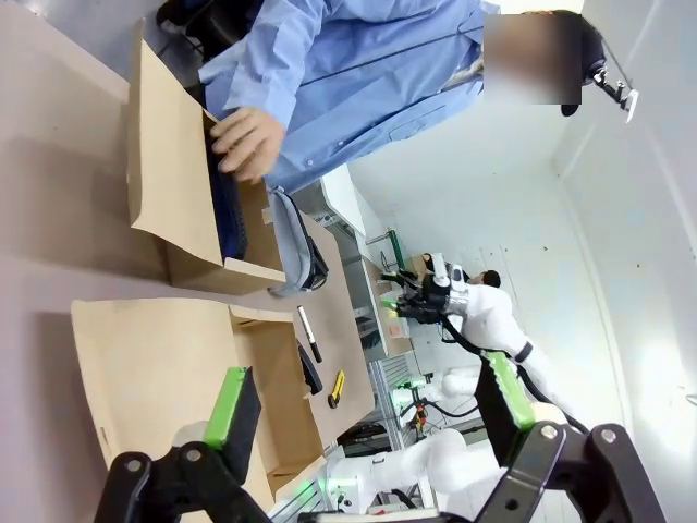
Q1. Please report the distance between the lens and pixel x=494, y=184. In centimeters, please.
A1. 367.0 cm.

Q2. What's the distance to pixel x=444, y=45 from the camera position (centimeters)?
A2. 68.7 cm.

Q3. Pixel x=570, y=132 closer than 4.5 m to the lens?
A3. Yes.

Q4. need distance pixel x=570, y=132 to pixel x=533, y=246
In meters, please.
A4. 1.128 m.

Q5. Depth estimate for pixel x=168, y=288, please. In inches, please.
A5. 18.5 in.

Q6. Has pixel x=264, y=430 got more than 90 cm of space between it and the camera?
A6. No.

